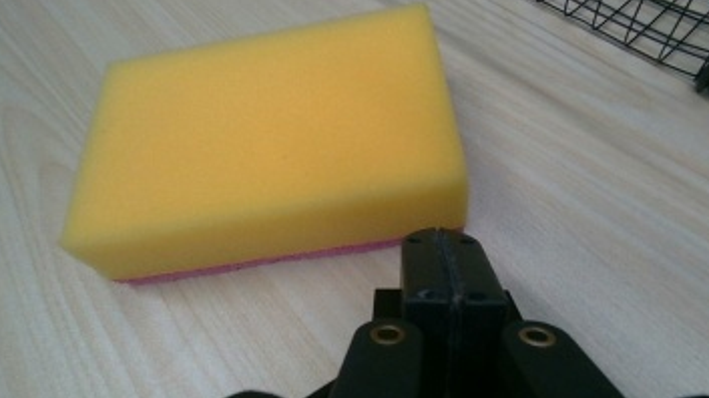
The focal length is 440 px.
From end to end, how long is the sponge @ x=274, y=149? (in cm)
10.7 cm
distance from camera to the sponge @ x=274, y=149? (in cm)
11.7 cm
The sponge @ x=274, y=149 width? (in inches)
2.8 in
